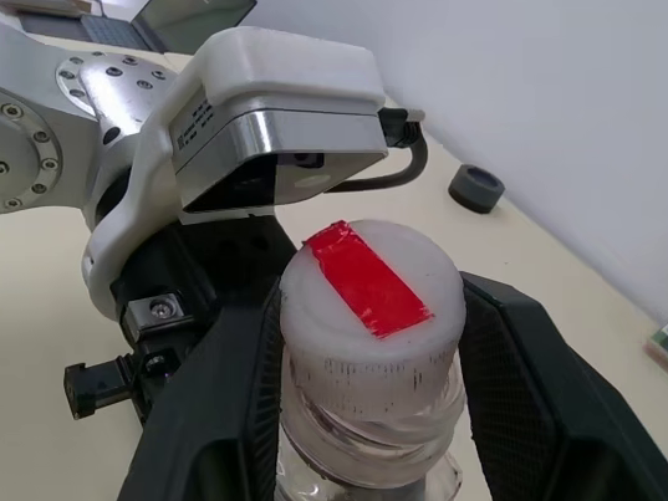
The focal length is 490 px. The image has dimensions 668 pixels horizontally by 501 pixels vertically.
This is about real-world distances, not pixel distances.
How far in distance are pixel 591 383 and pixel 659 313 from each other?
0.60 m

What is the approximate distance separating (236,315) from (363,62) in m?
0.07

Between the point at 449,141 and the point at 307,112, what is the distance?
673 millimetres

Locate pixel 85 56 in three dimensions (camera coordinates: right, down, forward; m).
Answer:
(-0.097, -0.076, 0.186)

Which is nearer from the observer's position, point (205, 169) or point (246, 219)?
point (205, 169)

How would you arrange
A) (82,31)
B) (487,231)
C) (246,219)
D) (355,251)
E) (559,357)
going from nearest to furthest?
(559,357)
(355,251)
(246,219)
(487,231)
(82,31)

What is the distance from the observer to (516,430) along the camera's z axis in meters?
0.07

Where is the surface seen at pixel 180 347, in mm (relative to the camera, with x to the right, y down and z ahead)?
(-42, 26, 133)

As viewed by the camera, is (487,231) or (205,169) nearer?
(205,169)

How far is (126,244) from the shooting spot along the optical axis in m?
0.15

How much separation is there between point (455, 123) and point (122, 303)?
65.6cm

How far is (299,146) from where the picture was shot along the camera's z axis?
9.8 cm

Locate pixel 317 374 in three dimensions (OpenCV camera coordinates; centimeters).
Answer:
(-0.3, 2.1, 8.5)

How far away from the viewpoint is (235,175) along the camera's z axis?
10.4 centimetres

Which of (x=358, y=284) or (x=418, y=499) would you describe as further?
(x=418, y=499)

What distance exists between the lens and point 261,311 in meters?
0.08

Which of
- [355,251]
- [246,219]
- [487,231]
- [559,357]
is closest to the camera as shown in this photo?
[559,357]

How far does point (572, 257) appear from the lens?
60.6 cm

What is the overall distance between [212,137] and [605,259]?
612mm

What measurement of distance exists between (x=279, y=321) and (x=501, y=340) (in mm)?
36

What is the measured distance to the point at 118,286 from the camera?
0.15 meters

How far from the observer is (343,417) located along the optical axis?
0.10m

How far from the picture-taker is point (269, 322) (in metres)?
0.08
